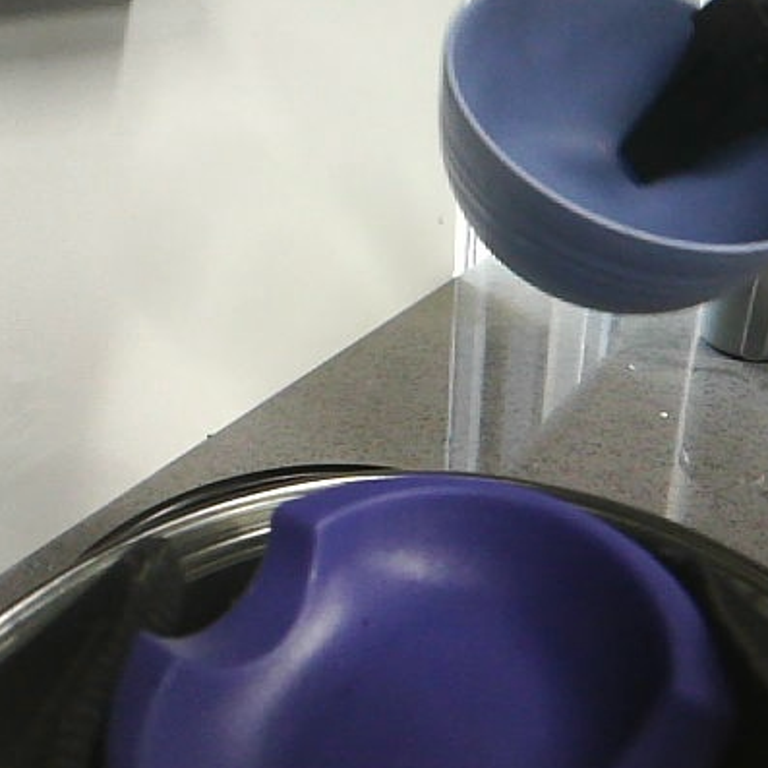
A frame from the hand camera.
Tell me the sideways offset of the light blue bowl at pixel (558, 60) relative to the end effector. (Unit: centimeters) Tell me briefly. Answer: Approximately 6.2 cm right.
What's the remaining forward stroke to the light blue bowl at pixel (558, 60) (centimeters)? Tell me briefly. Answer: 30.9 cm ahead.
